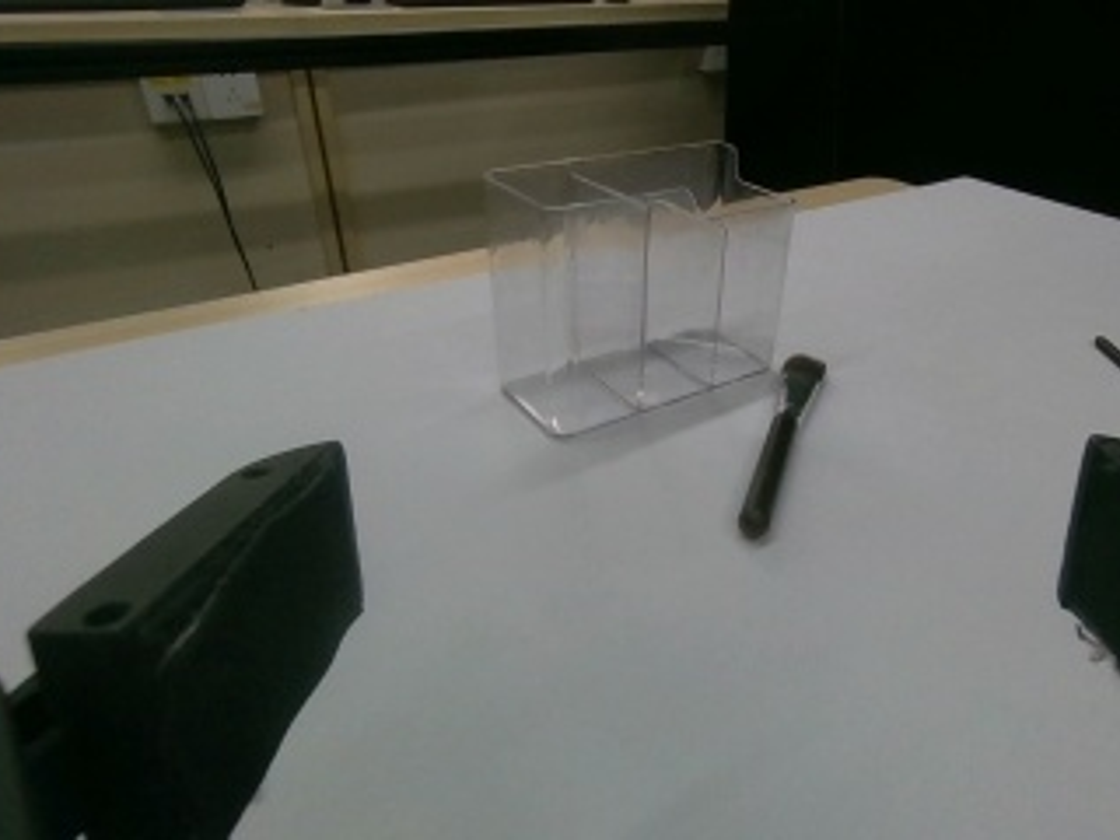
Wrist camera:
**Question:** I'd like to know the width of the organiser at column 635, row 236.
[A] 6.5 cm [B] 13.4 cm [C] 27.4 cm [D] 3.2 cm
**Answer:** B

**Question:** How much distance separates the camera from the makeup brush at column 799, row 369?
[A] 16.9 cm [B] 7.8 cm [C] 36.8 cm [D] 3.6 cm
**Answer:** C

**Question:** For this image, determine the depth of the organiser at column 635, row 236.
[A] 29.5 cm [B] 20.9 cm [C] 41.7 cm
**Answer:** A

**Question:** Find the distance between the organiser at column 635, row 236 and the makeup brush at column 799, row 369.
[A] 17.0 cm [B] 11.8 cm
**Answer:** B

